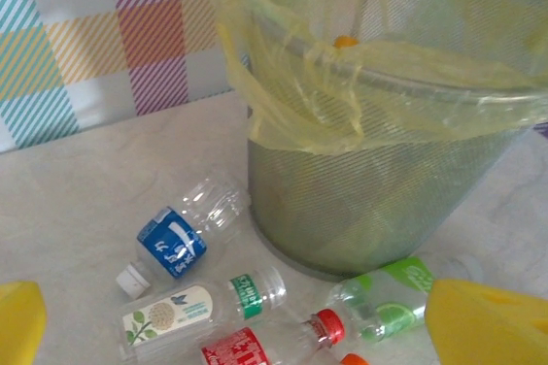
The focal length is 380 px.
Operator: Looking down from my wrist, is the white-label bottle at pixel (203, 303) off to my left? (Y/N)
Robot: Y
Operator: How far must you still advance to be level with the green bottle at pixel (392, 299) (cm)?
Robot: around 18.4 centimeters
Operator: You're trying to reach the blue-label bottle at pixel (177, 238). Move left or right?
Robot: left
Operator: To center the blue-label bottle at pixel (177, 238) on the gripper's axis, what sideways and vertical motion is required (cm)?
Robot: 5.4 centimeters left, then 16.8 centimeters down
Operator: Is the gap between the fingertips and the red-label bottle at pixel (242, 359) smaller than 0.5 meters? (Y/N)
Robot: Y
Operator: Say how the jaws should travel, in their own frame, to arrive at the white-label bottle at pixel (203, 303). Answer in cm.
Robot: 2.5 centimeters left, then 19.2 centimeters down, then 17.8 centimeters forward
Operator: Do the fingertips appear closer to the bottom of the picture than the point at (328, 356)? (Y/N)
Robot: N
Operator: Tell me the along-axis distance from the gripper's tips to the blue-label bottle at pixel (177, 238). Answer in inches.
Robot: around 9.4 inches
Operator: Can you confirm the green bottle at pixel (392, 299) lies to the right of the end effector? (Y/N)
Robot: Y
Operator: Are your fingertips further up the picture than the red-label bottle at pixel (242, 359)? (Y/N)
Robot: Y
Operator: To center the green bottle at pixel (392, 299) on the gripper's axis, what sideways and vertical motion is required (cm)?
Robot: 14.6 centimeters right, then 19.6 centimeters down
